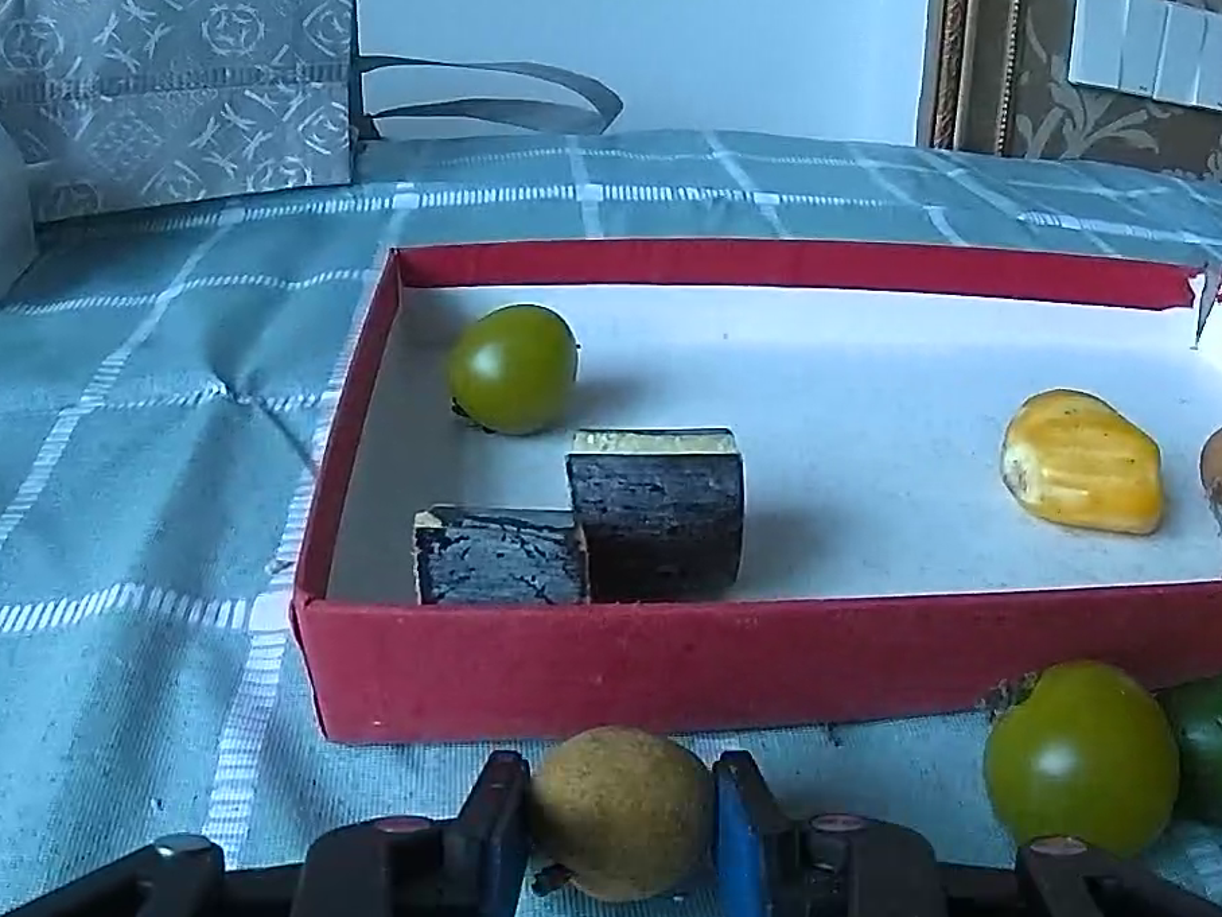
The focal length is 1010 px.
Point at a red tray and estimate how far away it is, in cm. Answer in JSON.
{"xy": [631, 684], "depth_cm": 17.5}
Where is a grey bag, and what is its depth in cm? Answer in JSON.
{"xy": [174, 85], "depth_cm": 44.5}
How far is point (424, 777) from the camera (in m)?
0.177
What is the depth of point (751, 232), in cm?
45.4
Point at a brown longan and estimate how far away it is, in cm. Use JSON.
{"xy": [621, 808], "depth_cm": 13.5}
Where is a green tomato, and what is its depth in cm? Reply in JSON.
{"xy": [513, 368], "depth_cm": 26.1}
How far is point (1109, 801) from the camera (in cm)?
14.8
